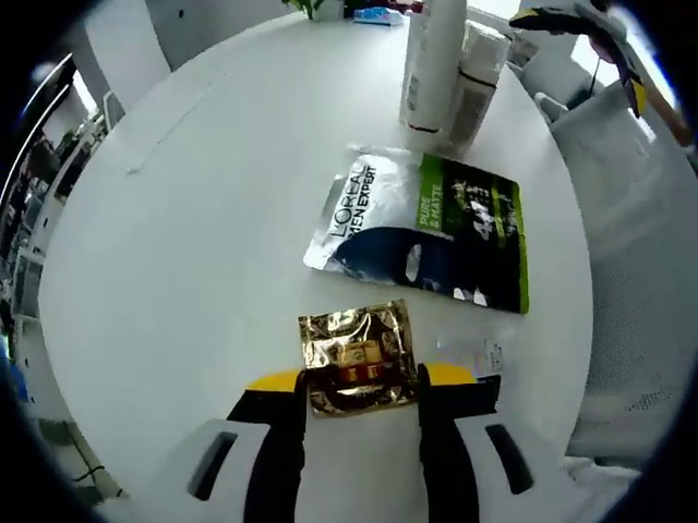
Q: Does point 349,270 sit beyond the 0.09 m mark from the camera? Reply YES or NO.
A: YES
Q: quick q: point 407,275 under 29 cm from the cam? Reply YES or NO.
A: YES
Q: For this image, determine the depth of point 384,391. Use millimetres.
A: Approximately 113 mm.
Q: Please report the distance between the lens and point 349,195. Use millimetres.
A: About 159 mm.
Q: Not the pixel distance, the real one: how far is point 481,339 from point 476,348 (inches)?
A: It comes to 0.3 in.
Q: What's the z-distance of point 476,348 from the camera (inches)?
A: The camera is 4.8 in from point 476,348.
